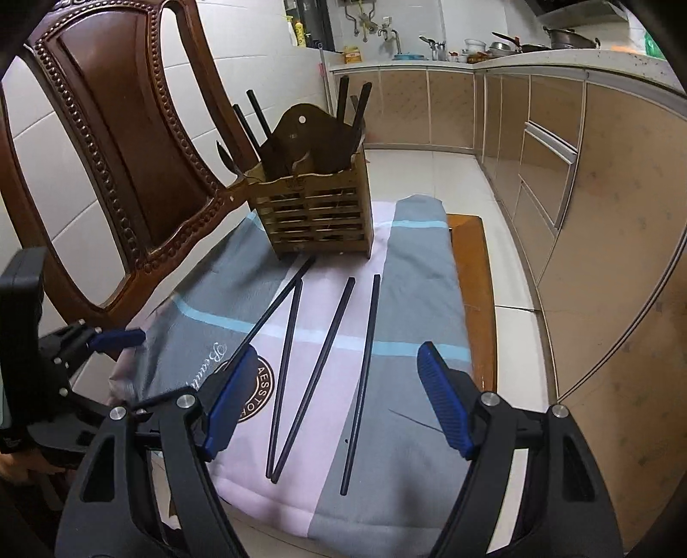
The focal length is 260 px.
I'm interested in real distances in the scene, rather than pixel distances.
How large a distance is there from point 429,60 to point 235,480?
8.270 feet

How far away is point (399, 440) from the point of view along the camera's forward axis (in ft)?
0.56

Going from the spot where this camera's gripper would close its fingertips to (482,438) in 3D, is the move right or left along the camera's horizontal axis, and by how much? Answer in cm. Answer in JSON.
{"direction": "right", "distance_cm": 4.0}

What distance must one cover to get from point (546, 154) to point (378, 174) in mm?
1200

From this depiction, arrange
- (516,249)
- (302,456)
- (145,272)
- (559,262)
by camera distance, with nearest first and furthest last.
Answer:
1. (302,456)
2. (145,272)
3. (559,262)
4. (516,249)

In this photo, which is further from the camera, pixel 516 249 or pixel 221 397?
pixel 516 249

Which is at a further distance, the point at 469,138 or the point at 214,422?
the point at 469,138

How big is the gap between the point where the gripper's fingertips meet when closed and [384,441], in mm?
103

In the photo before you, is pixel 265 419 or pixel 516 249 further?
pixel 516 249

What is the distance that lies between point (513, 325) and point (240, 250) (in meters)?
0.79

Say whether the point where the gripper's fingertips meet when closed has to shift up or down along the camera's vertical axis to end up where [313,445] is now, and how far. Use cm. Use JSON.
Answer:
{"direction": "down", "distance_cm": 9.7}

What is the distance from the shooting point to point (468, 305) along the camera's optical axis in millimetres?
264

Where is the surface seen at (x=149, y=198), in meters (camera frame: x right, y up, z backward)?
(-0.251, 0.106, -0.270)

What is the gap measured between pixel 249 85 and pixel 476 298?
122.9 cm

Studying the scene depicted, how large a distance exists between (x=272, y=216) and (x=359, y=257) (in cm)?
12.8

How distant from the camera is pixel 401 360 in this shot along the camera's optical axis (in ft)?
0.74

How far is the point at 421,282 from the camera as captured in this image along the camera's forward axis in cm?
29.2

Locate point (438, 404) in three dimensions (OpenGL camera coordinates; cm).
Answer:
(3.8, -4.8, -8.8)

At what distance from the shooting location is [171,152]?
0.29 meters

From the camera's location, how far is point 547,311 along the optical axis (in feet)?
1.99

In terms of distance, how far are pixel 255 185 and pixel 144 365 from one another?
0.26 meters

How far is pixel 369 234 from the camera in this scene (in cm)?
34.0

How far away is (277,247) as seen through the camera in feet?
1.22

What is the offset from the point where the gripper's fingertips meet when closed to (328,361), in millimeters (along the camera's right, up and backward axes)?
(-12, -42, -112)

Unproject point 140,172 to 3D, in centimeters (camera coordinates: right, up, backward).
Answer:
(-26.0, 13.9, -25.1)

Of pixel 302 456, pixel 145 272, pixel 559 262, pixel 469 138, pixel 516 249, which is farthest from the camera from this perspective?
pixel 469 138

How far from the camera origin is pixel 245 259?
15.69 inches
